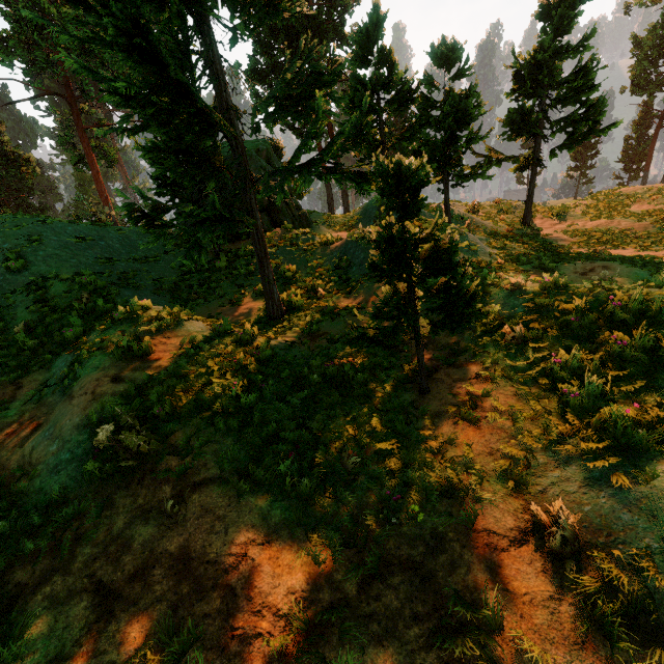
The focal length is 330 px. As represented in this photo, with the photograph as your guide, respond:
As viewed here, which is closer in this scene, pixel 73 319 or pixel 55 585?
pixel 55 585

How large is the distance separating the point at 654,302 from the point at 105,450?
8665 millimetres

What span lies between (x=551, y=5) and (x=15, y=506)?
26003 millimetres

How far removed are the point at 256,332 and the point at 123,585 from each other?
4.86 meters

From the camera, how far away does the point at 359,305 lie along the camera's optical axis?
374 inches

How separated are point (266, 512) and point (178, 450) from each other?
161 cm

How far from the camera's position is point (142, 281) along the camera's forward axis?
453 inches

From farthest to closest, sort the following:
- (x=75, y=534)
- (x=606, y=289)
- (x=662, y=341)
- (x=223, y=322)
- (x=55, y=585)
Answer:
(x=223, y=322)
(x=606, y=289)
(x=662, y=341)
(x=75, y=534)
(x=55, y=585)

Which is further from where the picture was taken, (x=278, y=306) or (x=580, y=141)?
(x=580, y=141)

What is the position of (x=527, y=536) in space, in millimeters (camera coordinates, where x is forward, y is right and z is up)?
(3297, 1942, -2035)

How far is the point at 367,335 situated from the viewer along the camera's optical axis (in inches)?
201

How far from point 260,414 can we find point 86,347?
4.52m

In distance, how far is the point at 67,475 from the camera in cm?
472

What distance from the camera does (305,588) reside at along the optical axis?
3.17 m

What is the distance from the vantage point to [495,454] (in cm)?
421

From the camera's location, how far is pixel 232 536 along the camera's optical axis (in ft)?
11.9

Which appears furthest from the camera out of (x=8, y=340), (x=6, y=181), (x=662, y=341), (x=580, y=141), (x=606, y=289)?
(x=6, y=181)

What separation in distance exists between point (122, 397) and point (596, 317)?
7.86 meters

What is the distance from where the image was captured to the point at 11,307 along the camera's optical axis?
9.27 m

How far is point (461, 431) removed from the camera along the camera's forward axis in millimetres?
4691

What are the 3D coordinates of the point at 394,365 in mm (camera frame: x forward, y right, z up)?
(6574, 1243, -668)

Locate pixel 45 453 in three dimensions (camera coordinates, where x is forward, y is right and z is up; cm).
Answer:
(511, -441, -188)
